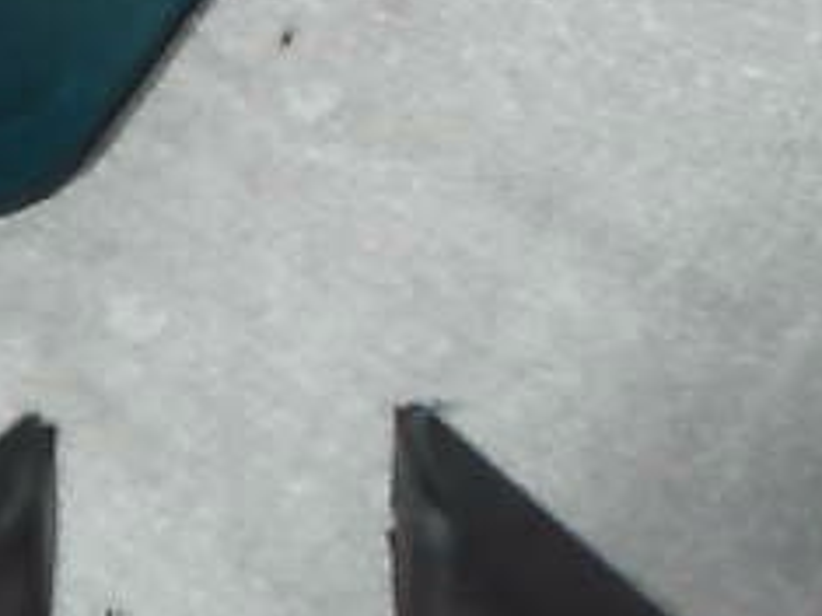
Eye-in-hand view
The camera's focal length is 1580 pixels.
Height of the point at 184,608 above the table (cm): 0.0
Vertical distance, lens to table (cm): 26.6
